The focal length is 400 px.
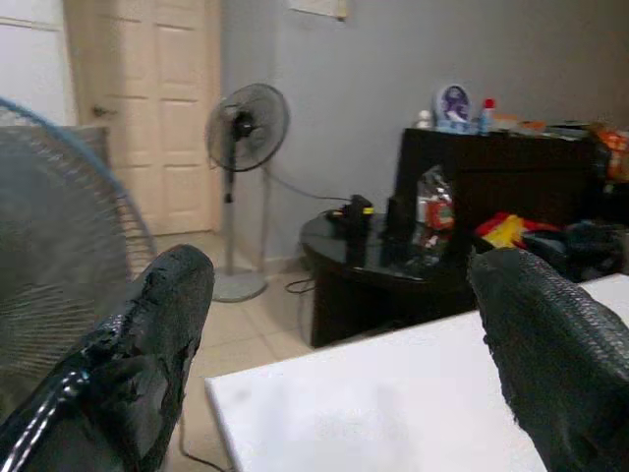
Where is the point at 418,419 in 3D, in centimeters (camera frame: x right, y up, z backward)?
(8.3, -14.7, -32.2)

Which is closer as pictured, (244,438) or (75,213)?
(244,438)

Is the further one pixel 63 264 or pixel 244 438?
pixel 63 264

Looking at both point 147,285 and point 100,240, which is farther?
point 100,240

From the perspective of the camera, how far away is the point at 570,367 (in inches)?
2.58

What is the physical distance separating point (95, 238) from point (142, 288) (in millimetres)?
418

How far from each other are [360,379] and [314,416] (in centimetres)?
6.5

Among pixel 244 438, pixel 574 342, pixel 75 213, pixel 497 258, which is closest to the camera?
pixel 574 342

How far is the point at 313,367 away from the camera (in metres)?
0.377

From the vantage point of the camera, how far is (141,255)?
46.9cm

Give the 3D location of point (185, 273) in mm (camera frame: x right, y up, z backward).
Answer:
(-26, -8, -82)

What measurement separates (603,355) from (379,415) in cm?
29.2

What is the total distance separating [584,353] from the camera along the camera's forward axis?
0.207 ft

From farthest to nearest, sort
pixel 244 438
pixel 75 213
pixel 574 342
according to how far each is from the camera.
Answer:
1. pixel 75 213
2. pixel 244 438
3. pixel 574 342

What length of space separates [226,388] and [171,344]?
11.20 inches

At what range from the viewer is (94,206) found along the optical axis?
43.4 centimetres

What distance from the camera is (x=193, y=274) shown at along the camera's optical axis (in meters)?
0.086

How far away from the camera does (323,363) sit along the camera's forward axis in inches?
15.08

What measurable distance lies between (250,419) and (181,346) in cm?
25.4

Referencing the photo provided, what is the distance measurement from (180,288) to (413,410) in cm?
30.4

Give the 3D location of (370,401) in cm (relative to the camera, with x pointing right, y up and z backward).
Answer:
(4.6, -13.9, -33.8)

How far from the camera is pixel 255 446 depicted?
11.05 inches

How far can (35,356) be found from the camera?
43.2 centimetres
